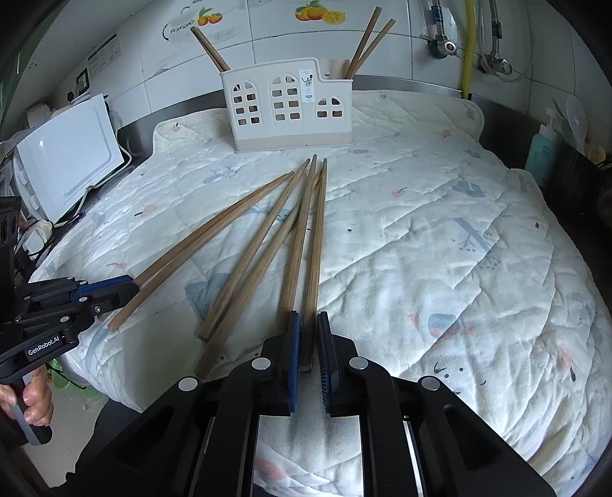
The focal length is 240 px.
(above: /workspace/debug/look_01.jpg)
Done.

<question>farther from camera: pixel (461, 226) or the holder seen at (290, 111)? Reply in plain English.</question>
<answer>The farther one is the holder seen at (290, 111).</answer>
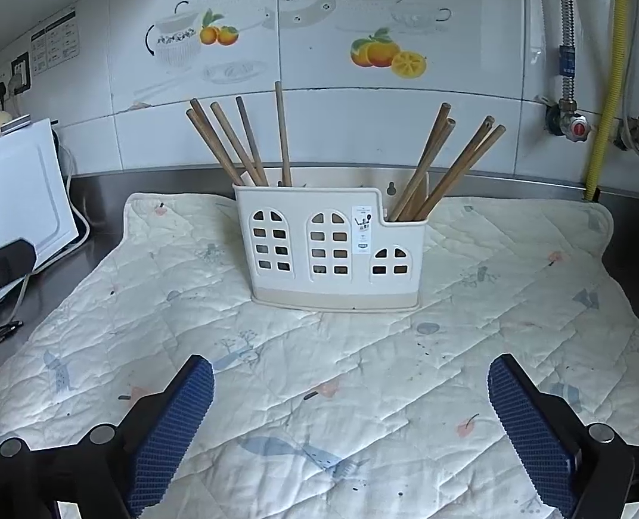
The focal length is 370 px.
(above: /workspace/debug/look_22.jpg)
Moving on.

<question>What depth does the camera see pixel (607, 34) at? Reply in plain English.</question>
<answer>Roughly 12.2 in from the viewpoint.</answer>
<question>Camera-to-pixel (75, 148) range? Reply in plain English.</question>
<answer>About 24.0 in.</answer>
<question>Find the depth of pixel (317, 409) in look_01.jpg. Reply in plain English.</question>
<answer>Maybe 3.6 in.</answer>
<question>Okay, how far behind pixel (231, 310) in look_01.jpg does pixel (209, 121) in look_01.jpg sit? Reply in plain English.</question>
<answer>Around 12.2 in deeper.</answer>
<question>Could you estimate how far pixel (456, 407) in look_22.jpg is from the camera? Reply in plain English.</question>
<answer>10.8 in, roughly.</answer>
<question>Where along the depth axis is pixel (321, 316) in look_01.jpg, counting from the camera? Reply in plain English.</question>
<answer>4.6 in or so.</answer>
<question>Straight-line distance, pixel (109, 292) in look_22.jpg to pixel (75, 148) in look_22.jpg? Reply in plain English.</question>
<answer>They're about 14.8 in apart.</answer>
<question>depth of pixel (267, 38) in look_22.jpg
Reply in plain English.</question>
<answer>The camera is 17.4 in from pixel (267, 38) in look_22.jpg.</answer>
